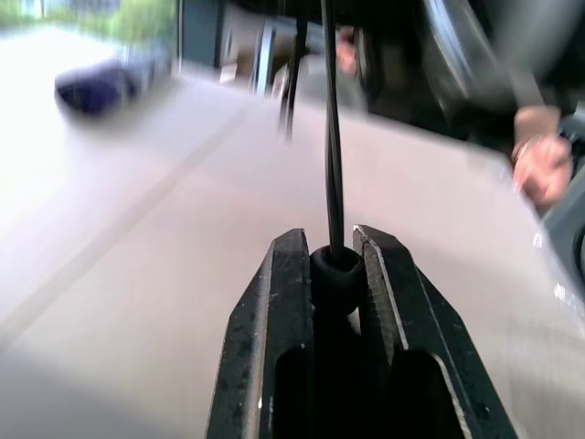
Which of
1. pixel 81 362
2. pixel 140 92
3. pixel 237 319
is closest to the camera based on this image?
pixel 237 319

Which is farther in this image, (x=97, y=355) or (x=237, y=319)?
(x=97, y=355)

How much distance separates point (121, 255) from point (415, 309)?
0.229 m

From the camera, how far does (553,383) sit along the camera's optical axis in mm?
234

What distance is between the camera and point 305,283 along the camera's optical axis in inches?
2.75

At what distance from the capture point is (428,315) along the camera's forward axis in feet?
0.201

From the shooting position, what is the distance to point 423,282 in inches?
2.77

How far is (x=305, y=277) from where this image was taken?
0.072m

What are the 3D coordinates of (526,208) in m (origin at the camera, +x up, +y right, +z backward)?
(0.017, 0.299, -0.454)

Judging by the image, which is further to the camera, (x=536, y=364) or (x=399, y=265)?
(x=536, y=364)

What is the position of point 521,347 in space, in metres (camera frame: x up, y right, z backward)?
(-0.090, 0.163, -0.253)

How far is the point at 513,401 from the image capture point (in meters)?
0.218

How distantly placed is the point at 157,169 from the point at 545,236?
0.413m

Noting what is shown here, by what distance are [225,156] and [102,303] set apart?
200 mm

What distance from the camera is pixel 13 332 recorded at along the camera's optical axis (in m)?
0.189

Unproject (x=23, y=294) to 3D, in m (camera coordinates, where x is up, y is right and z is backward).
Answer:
(-0.043, -0.157, -0.207)

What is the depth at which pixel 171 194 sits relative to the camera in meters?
0.307

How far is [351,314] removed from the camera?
76 mm

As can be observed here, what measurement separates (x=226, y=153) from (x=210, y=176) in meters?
0.050

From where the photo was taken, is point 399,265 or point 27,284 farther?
point 27,284

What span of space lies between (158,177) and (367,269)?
284 mm

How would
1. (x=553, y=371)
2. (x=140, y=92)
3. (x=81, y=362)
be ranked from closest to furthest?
(x=81, y=362) → (x=553, y=371) → (x=140, y=92)
